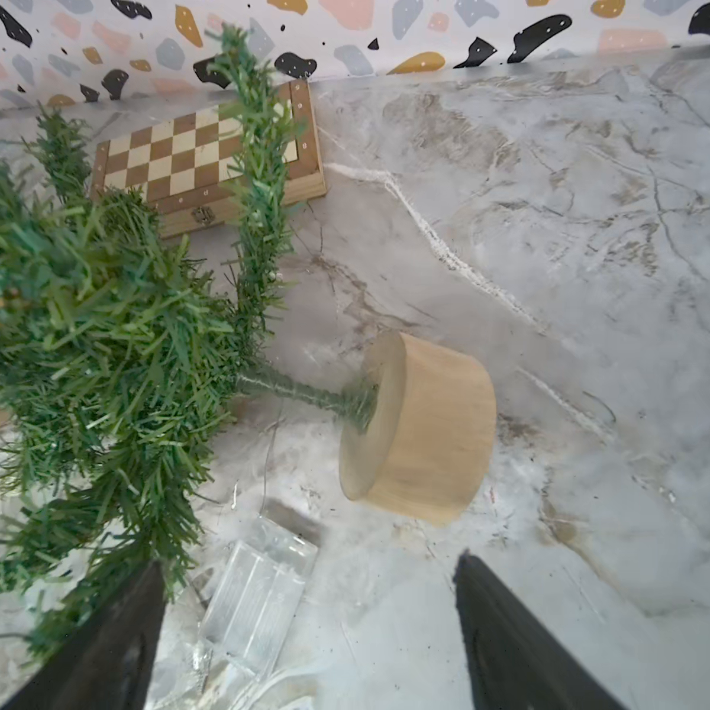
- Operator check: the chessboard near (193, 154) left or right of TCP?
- Left
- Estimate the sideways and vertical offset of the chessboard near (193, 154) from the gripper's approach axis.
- Left 120 millimetres, up 76 millimetres
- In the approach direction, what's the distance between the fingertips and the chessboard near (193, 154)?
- 374 millimetres
